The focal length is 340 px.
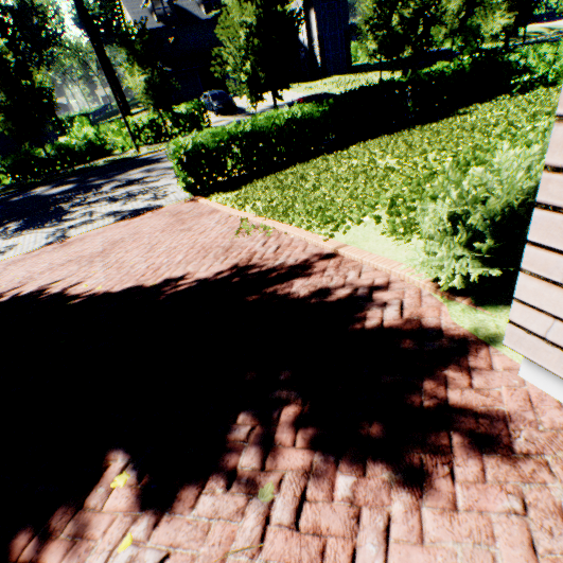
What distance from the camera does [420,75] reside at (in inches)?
545

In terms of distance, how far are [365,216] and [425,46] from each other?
1468 cm

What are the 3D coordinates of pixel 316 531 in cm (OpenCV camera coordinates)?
(19, 137, 179)

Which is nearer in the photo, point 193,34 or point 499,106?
point 499,106

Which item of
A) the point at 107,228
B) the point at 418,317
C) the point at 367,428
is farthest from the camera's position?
the point at 107,228

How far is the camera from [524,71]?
48.2 ft

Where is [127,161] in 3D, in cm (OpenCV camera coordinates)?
(-938, -729, 2160)

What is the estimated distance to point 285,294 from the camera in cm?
407

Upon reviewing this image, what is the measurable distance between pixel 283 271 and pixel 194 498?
2993mm

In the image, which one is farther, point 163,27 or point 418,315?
point 163,27

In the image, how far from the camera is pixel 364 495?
6.19 ft

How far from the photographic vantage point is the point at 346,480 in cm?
198

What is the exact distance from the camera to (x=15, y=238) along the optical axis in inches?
472

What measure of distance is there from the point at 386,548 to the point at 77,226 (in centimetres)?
1296

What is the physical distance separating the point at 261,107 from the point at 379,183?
26946 millimetres

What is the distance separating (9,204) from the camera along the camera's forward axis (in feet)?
57.7

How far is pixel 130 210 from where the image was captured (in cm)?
1218

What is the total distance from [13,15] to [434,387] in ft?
222

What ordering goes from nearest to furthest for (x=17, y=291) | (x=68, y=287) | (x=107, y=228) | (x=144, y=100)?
(x=68, y=287) < (x=17, y=291) < (x=107, y=228) < (x=144, y=100)

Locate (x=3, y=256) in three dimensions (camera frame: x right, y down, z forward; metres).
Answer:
(-8.49, -0.75, 10.79)

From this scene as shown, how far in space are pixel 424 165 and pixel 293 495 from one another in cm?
693

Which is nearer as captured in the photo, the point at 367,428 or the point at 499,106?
the point at 367,428

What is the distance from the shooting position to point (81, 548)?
6.60ft
